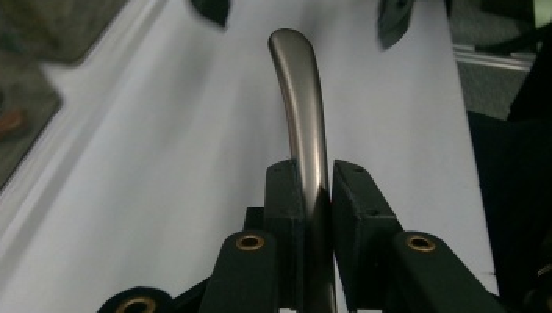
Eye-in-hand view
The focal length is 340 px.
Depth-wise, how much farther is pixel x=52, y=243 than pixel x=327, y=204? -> 76 millimetres
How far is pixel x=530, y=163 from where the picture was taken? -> 275 millimetres
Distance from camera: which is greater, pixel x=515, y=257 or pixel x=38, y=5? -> pixel x=515, y=257
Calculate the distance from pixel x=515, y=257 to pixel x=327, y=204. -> 229 millimetres
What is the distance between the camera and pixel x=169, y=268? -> 165 millimetres
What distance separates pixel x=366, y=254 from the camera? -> 73 millimetres
